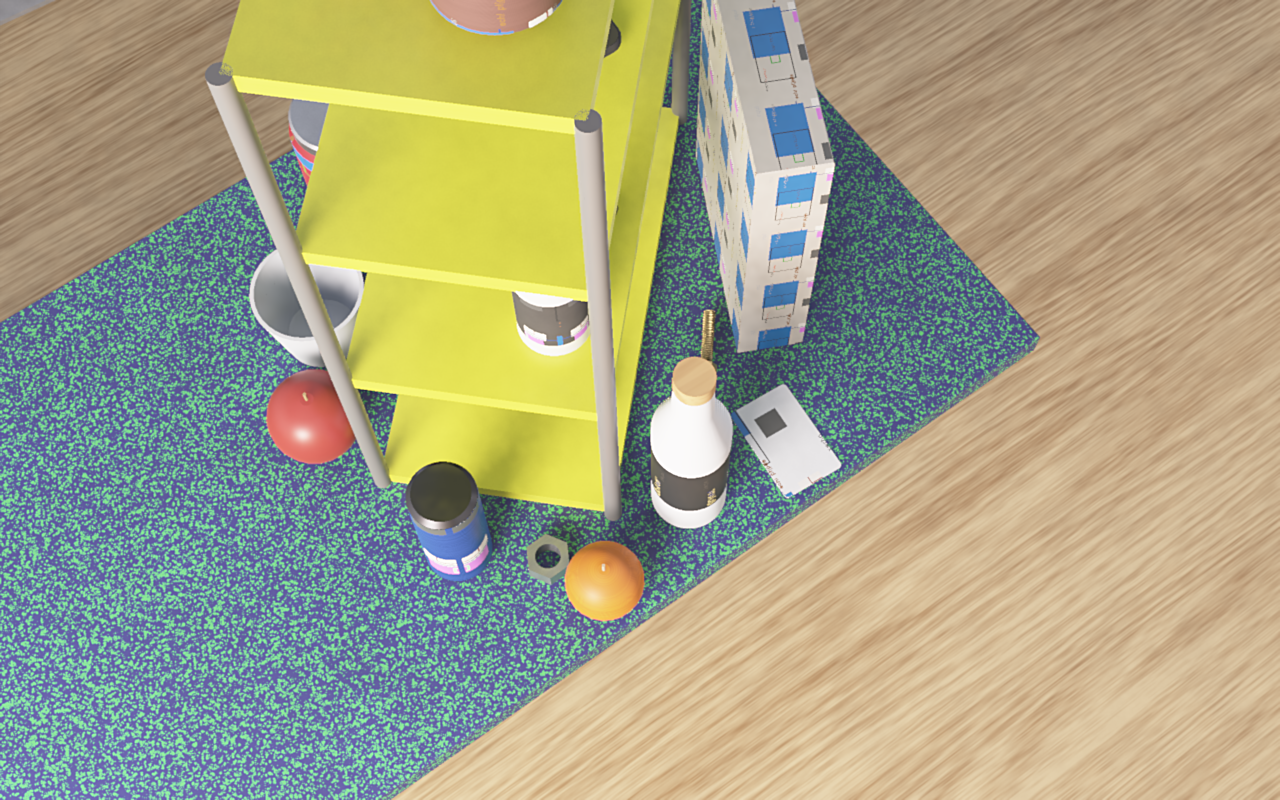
Taking depth into account, what's the distance between the card located at (785,440) and the bottle located at (690,448)?
Answer: I'd say 0.19 m.
how far is it the surface at (1097,567) to the surface at (339,195)
Answer: Roughly 1.32 m in a straight line.
From the camera, how far is the card located at (785,440)?
Answer: Depth: 1.43 m.
What's the 3D distance the box located at (762,165) to the bolt located at (708,337)?
Answer: approx 0.28 m
How long would a straight line from the surface at (513,152) to the surface at (192,38) be?
Answer: Roughly 1.50 m.
